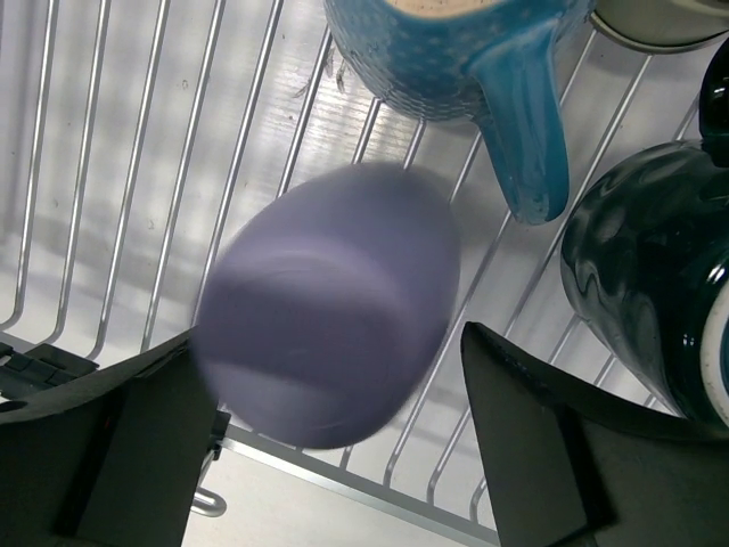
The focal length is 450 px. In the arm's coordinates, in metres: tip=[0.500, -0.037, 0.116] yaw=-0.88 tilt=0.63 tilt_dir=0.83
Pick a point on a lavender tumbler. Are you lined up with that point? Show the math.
Lavender tumbler: pixel (330, 308)
Going straight down, the gripper lands at: (345, 329)
Offset right in the image ≈ 0.005 m (as if seen from straight overhead; perspective puts the point's pixel left of the landing spot)
Offset up in the image ≈ 0.025 m
Image right, in the arm's axes = (cos(yaw), sin(yaw)) = (cos(-0.88), sin(-0.88)) = (0.637, -0.771)
Image up, in the arm's axes = (-sin(yaw), cos(yaw)) = (0.771, 0.637)
Move = offset right * image right + offset up * image up = 0.005 * (0.637, -0.771) + 0.025 * (0.771, 0.637) = (0.022, 0.012) m
Target = tip + move = (0.500, -0.037) + (0.022, 0.012) = (0.522, -0.025) m
Length of the move = sqrt(0.022^2 + 0.012^2) = 0.025 m
Lined up (within 0.02 m)? 0.025 >= 0.02, so no
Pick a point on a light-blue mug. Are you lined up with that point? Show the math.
Light-blue mug: pixel (456, 57)
Going straight down, the gripper lands at: (345, 329)
Offset right in the image ≈ 0.029 m
Offset up in the image ≈ 0.075 m
Image right, in the arm's axes = (cos(yaw), sin(yaw)) = (cos(-0.88), sin(-0.88)) = (0.637, -0.771)
Image up, in the arm's axes = (-sin(yaw), cos(yaw)) = (0.771, 0.637)
Move = offset right * image right + offset up * image up = 0.029 * (0.637, -0.771) + 0.075 * (0.771, 0.637) = (0.076, 0.025) m
Target = tip + move = (0.500, -0.037) + (0.076, 0.025) = (0.576, -0.012) m
Length of the move = sqrt(0.076^2 + 0.025^2) = 0.080 m
Lined up (within 0.02 m)? 0.080 >= 0.02, so no
